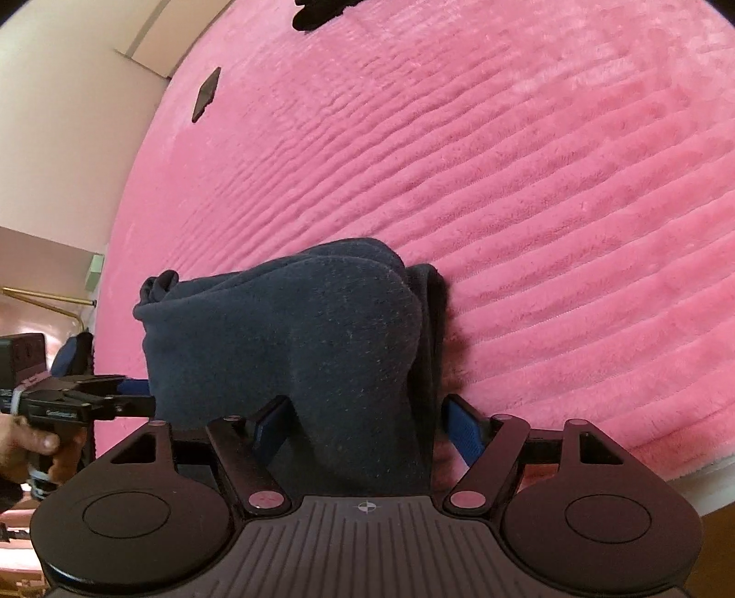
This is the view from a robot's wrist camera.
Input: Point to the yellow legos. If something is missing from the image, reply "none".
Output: none
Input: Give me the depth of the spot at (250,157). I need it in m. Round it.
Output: approx. 0.33 m
